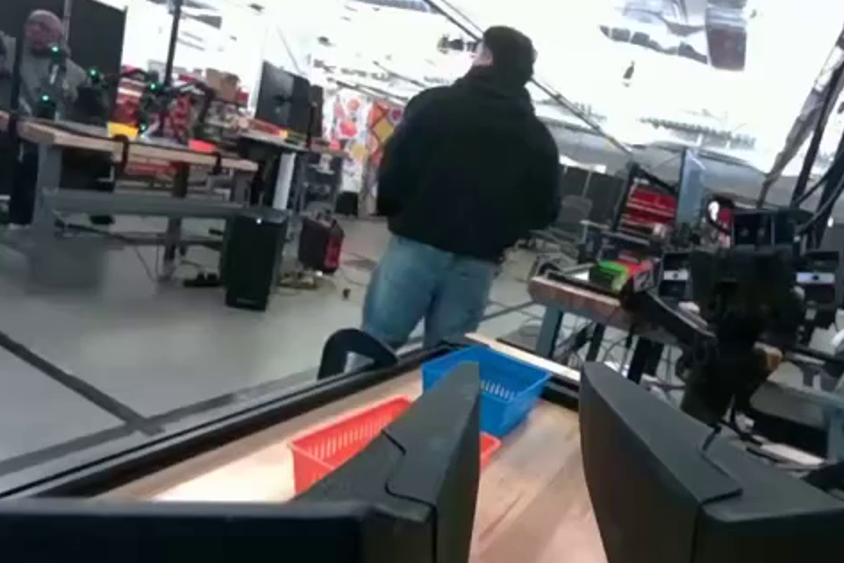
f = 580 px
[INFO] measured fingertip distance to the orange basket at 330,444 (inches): 15.4
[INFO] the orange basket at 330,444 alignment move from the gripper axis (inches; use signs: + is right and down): (-5.3, 8.6)
